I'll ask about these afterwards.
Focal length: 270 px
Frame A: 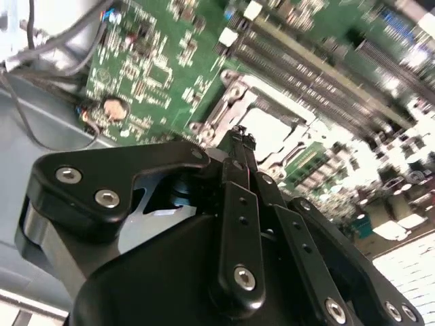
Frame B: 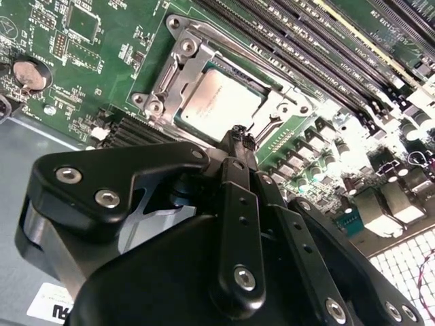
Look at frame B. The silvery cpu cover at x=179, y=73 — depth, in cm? 16.0 cm
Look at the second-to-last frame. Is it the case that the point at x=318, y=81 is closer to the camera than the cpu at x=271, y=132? Yes
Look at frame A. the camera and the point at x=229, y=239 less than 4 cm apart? No
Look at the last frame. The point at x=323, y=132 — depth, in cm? 17.6 cm
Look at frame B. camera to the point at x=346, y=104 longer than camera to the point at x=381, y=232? No
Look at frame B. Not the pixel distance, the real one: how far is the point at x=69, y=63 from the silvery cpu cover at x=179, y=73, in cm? 7.2 cm
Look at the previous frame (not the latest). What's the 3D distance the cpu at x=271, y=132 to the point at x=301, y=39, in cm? 7.2 cm
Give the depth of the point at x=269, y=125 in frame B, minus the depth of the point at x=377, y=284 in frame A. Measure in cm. 9.4 cm
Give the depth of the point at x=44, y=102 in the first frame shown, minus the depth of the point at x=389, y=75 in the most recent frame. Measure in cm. 10.0 cm
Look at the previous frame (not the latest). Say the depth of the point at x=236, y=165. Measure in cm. 12.7 cm
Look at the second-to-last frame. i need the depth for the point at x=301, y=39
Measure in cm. 17.4 cm
